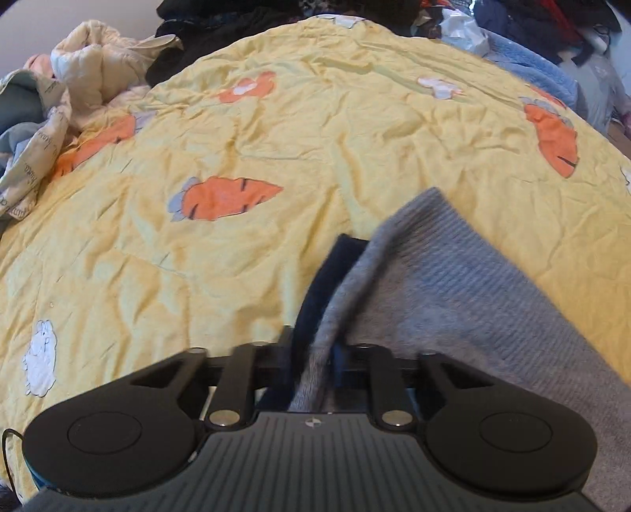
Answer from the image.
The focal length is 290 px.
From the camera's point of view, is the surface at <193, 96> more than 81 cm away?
No.
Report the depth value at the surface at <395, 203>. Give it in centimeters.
Approximately 20.7 cm.
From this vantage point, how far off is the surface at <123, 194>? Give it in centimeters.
Approximately 24.4 cm.
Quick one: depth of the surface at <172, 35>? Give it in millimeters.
Approximately 404 mm.
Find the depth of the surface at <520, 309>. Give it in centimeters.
Approximately 14.6 cm.
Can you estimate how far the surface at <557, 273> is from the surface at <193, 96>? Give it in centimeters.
Approximately 47.1 cm.
